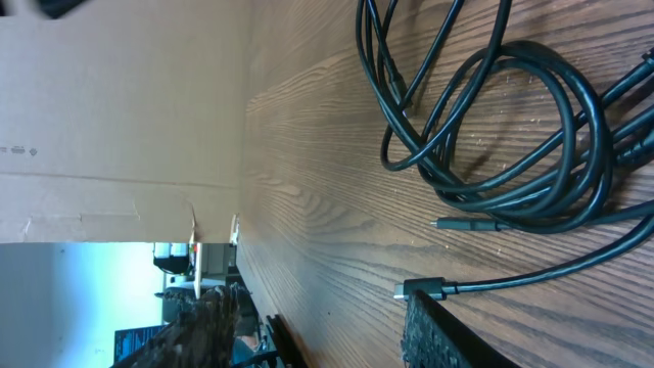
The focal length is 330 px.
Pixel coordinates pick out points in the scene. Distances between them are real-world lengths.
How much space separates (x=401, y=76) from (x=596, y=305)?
0.177 m

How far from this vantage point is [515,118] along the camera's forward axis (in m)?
0.166

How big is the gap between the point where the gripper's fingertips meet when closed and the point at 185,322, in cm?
3.9

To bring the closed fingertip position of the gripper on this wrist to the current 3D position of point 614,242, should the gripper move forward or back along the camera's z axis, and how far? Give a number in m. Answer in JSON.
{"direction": "forward", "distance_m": 0.031}

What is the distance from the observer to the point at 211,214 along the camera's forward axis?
2.853 ft

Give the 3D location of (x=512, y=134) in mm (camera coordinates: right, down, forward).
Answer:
(95, -24, 167)

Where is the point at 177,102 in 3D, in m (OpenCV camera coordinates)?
(-0.359, -0.193, 0.806)

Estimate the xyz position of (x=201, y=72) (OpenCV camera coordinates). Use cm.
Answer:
(-30.6, -27.4, 82.5)

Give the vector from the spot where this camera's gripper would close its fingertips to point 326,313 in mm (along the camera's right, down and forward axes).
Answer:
(2, 108, 265)

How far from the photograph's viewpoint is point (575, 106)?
0.139 m

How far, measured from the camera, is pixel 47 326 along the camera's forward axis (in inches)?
126.15

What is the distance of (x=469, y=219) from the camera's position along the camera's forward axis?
189mm

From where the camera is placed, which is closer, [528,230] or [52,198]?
[528,230]

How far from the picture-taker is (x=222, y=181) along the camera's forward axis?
873 millimetres

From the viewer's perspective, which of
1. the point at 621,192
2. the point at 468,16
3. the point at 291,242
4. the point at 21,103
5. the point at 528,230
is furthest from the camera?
the point at 21,103

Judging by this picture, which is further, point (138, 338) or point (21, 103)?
point (138, 338)

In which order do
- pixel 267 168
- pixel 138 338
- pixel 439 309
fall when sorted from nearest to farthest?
pixel 439 309, pixel 267 168, pixel 138 338

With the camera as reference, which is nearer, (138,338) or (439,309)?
(439,309)

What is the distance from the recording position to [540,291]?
15.1 centimetres

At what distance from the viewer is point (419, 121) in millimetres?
233

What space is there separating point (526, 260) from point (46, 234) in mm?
908

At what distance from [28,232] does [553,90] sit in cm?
94.2

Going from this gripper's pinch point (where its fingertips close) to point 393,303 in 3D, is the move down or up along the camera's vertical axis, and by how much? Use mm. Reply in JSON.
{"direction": "down", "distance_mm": 57}

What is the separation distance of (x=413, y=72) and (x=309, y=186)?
0.713 ft

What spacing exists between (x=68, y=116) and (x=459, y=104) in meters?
0.835

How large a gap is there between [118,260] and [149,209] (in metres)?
3.215

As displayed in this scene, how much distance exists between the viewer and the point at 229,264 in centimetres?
373.7
